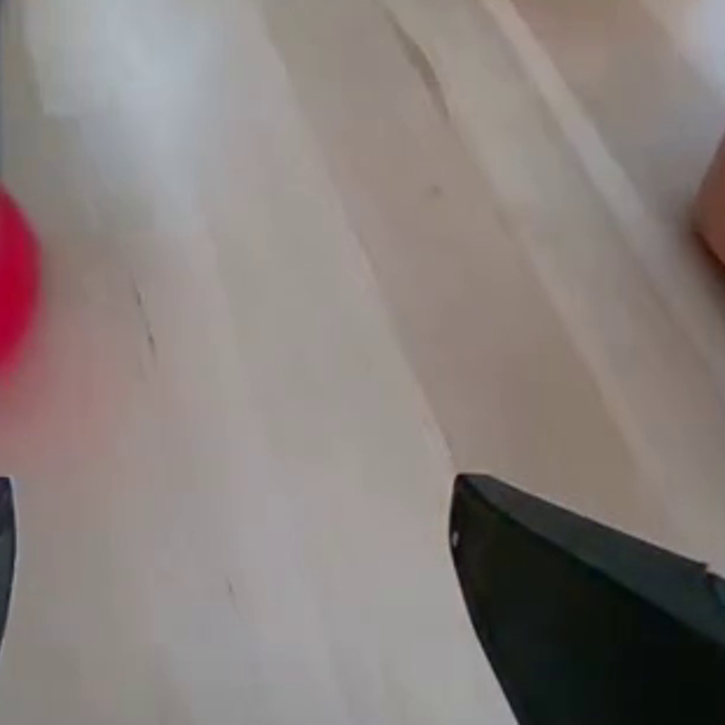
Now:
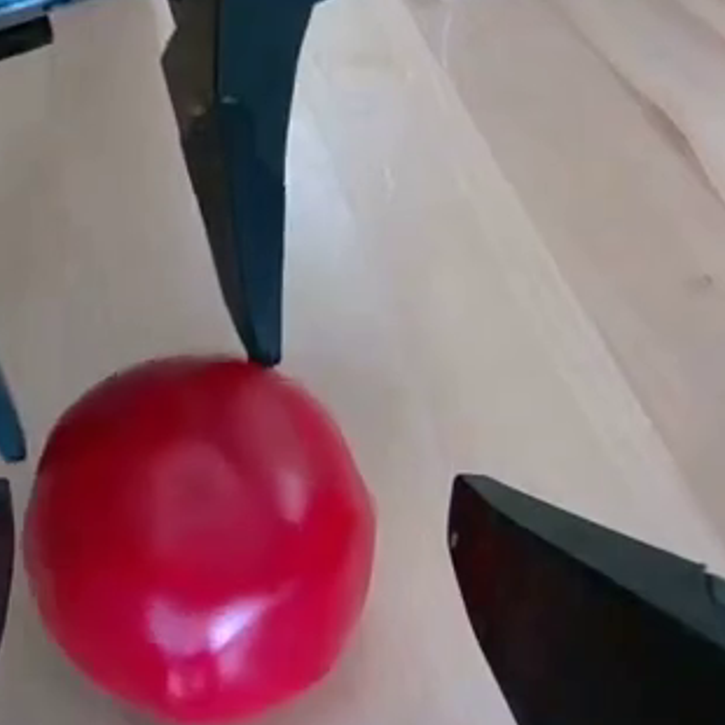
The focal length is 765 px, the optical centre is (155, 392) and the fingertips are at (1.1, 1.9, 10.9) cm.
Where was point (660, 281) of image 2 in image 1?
[402, 187]
